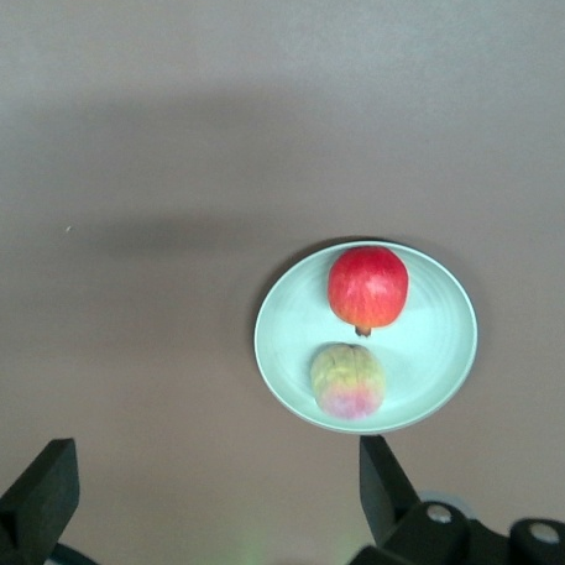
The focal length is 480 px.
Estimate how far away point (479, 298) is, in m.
0.49
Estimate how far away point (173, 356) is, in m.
0.56
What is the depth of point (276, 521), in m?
0.64
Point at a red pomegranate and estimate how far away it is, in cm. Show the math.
Position in the image: (369, 277)
Endpoints: (339, 316), (398, 257)
Size in the image = √((398 − 339)² + (316 − 257)²) = 83 px
Physical size ≈ 7.7 cm
Depth = focal length × physical size ÷ size in the image = 480 × 7.7 ÷ 83 = 44.5 cm
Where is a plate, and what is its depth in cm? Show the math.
Position in the image: (424, 351)
Endpoints: (255, 336), (476, 336)
Size in the image = 476 − 255 = 221 px
Physical size ≈ 22.8 cm
Depth = focal length × physical size ÷ size in the image = 480 × 22.8 ÷ 221 = 49.5 cm
